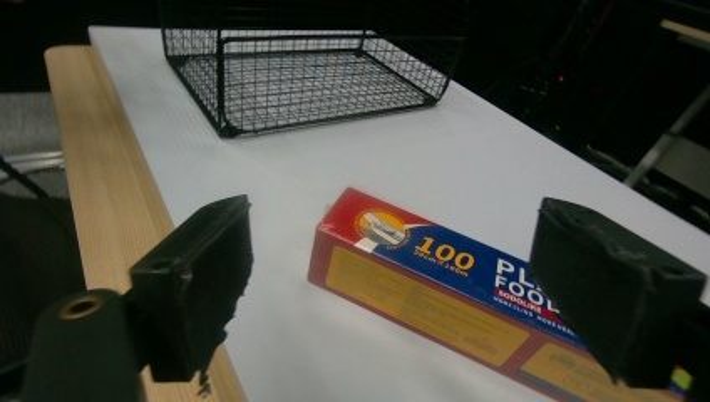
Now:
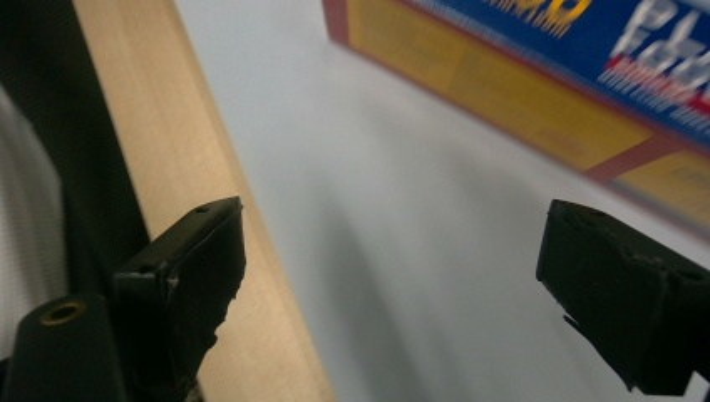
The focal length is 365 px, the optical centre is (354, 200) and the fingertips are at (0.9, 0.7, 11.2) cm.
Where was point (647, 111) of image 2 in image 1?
[524, 316]
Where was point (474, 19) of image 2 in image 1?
[418, 267]
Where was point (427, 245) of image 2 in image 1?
out of view
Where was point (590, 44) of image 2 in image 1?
[482, 281]
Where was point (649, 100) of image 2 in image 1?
[523, 310]
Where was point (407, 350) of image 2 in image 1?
out of view
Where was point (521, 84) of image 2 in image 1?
[450, 305]
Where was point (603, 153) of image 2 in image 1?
[508, 350]
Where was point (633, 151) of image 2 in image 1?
[524, 346]
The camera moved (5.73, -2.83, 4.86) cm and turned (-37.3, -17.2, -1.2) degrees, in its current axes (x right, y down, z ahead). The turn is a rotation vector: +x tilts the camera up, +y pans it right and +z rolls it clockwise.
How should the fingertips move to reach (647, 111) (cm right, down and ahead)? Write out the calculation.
In image 1: (524, 316)
Lens distortion: small
Corrected for the turn = (524, 316) rotated by (37.3, 17.2, 1.2) degrees = (688, 72)
Shift in x = 688 - 647 = 41 px
Pixels from centre = 688 - 354 = 334 px
Depth = (focal length * move right - pixels from centre * move ahead) / shift = (365 * 5.73 - 334 * 4.86) / 41 = (2091.45 - 1623.24) / 41 = 468.21 / 41 = 11.4 cm
Right of the camera = (x - centre x) * depth / focal length = (647 - 354) * 11.4 / 365 = 9.2 cm
Down from the camera = (y - centre y) * depth / focal length = (111 - 200) * 11.4 / 365 = -2.8 cm
From the fingertips = (right, down, depth) - fingertips = (9.2, -2.8, 11.4) - (0.9, 0.7, 11.2) = (8.3, -3.5, 0.2) cm
Is that point where the fingertips would close? no
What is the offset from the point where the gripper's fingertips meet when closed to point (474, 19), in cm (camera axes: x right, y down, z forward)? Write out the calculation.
In image 1: (418, 267)
Lens distortion: small
Corrected for the turn = (418, 267) rotated by (37.3, 17.2, 1.2) degrees = (561, 9)
Shift in x = 561 - 474 = 87 px
Pixels from centre = 561 - 354 = 207 px
Depth = (focal length * move right - pixels from centre * move ahead) / shift = (365 * 5.73 - 207 * 4.86) / 87 = (2091.45 - 1006.02) / 87 = 1085.43 / 87 = 12.5 cm
Right of the camera = (x - centre x) * depth / focal length = (474 - 354) * 12.5 / 365 = 4.1 cm
Down from the camera = (y - centre y) * depth / focal length = (19 - 200) * 12.5 / 365 = -6.2 cm
From the fingertips = (right, down, depth) - fingertips = (4.1, -6.2, 12.5) - (0.9, 0.7, 11.2) = (3.2, -6.9, 1.3) cm
Is that point where the fingertips would close? no
